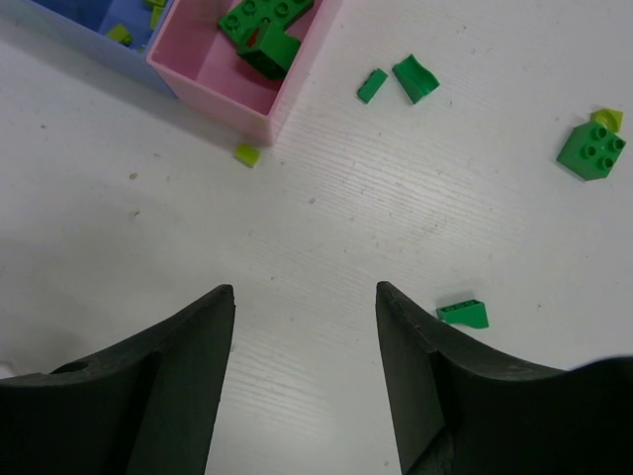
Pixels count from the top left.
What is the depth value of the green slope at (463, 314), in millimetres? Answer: 287
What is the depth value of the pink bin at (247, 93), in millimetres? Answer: 282
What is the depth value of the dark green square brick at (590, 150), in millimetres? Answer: 288
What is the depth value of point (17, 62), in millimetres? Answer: 271
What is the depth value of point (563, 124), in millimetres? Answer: 305
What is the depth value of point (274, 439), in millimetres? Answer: 293
